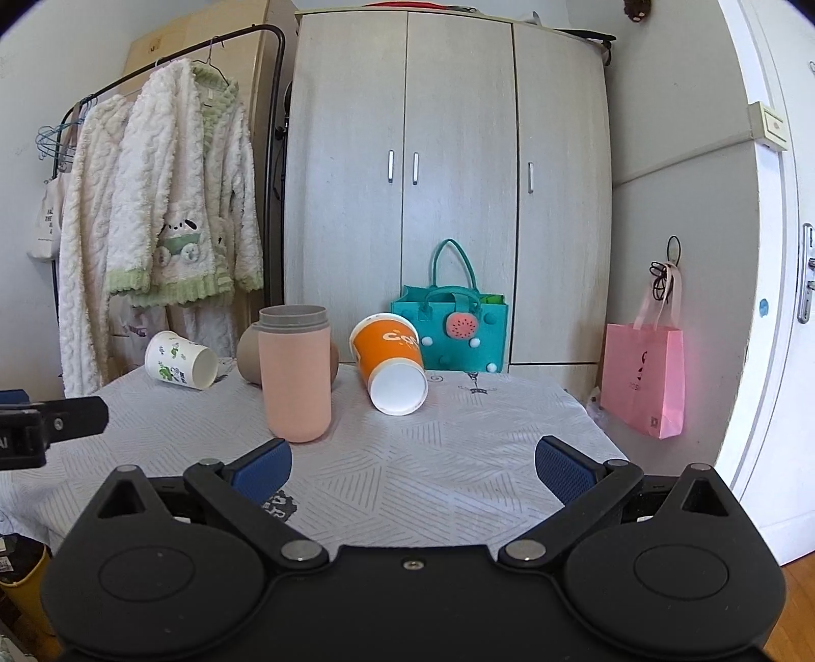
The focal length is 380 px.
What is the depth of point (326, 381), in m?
0.312
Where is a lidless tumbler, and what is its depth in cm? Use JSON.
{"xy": [294, 375], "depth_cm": 29.0}
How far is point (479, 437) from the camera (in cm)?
33.9
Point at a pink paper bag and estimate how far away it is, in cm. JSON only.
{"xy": [643, 380], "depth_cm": 83.2}
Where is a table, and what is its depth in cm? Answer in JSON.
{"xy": [459, 448], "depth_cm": 31.9}
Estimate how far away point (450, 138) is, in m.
0.991
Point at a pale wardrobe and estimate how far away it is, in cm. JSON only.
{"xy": [449, 178], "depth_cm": 102.5}
